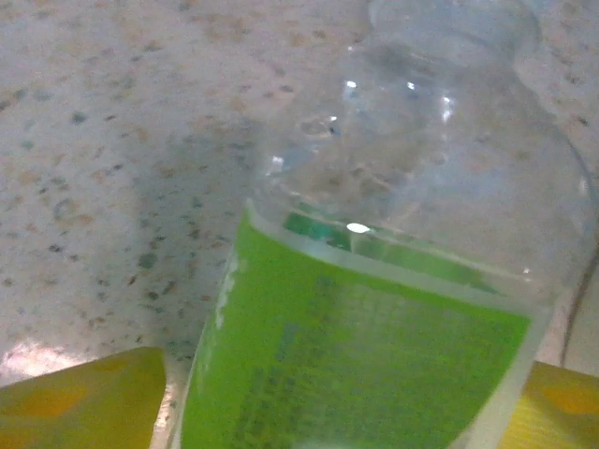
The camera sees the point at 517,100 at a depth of 0.11 metres.
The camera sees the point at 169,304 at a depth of 0.10 metres.
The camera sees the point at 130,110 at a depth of 0.09 metres.
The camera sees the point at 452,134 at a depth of 0.11 metres.
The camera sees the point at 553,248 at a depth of 0.12 metres.
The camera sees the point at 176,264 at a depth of 0.10 metres.
